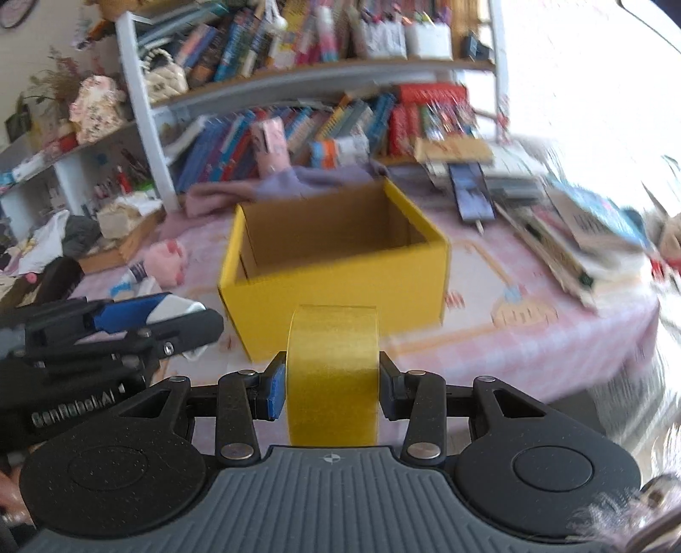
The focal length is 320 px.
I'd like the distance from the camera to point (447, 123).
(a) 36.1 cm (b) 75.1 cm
b
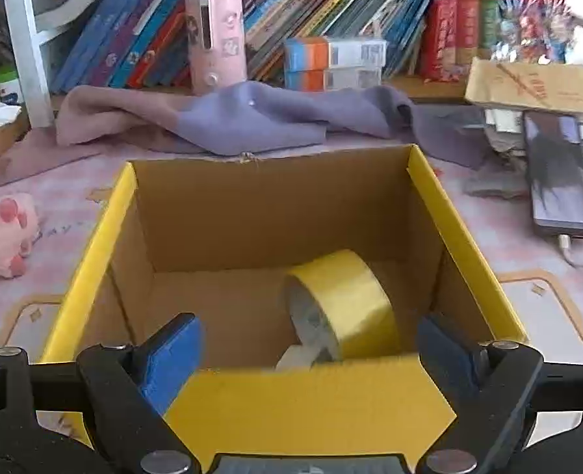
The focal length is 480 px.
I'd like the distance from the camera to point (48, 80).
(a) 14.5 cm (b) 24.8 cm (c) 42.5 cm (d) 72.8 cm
d
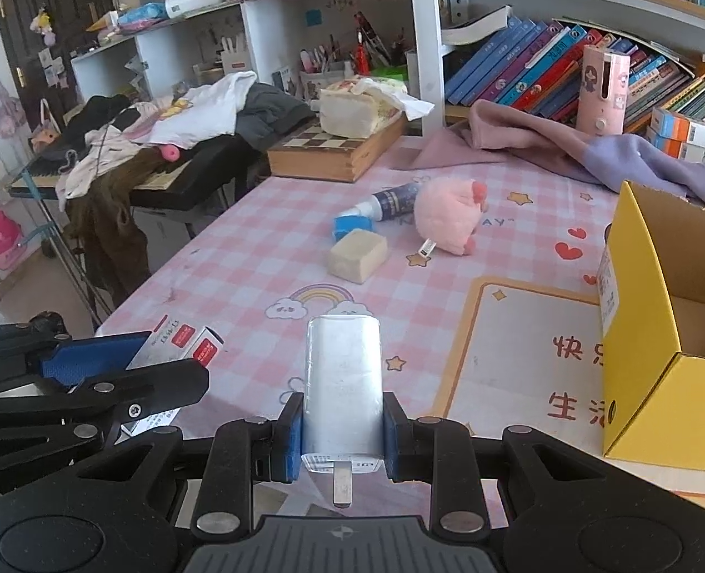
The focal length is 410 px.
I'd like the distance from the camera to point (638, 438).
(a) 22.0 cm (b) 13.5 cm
a
